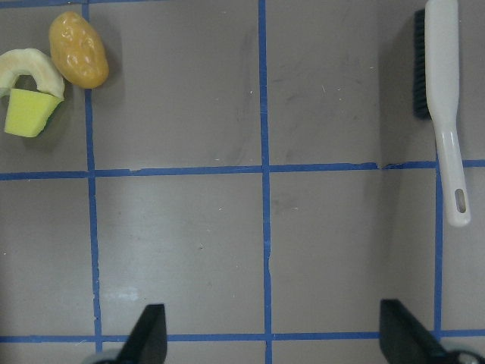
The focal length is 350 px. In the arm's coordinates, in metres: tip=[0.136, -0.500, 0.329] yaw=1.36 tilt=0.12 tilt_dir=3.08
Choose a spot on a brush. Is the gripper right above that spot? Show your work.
Brush: at (444, 99)
Where the gripper would land: (259, 227)
Offset right in the picture ≈ 0.225 m
Offset up in the picture ≈ 0.158 m
Picture right, in the arm's axes = (cos(yaw), sin(yaw)) = (cos(1.36), sin(1.36)) = (0.209, 0.978)
Picture up, in the arm's axes = (-sin(yaw), cos(yaw)) = (-0.978, 0.209)
Move = offset right * picture right + offset up * picture up = 0.225 * (0.209, 0.978) + 0.158 * (-0.978, 0.209) = (-0.107, 0.253) m
Goal = tip + move = (0.136, -0.500) + (-0.107, 0.253) = (0.029, -0.247) m
Length of the move = sqrt((-0.107)^2 + 0.253^2) = 0.275 m
Lined up (within 0.02 m)? 0.275 >= 0.02, so no
